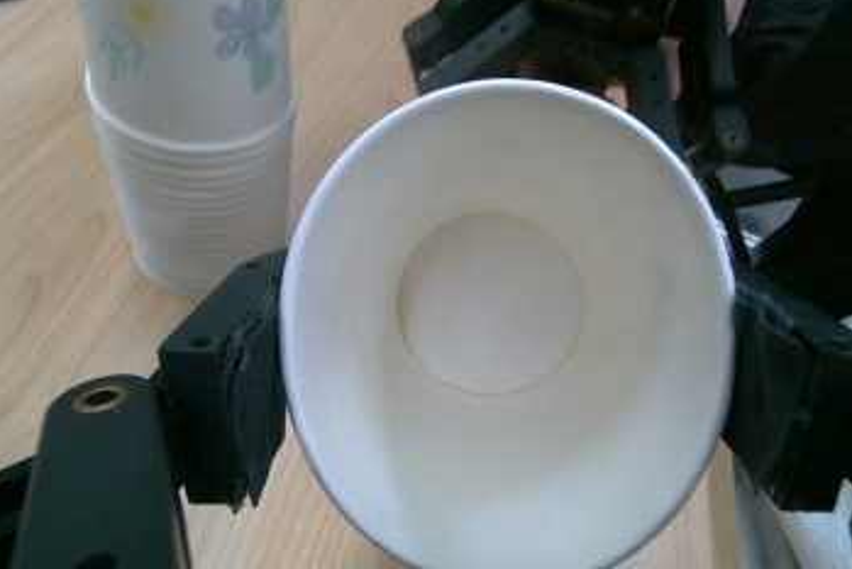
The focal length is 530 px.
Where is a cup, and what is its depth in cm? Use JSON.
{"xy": [489, 301], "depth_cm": 13.4}
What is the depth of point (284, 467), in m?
0.218
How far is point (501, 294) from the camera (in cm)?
13.3
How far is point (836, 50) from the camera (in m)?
0.270
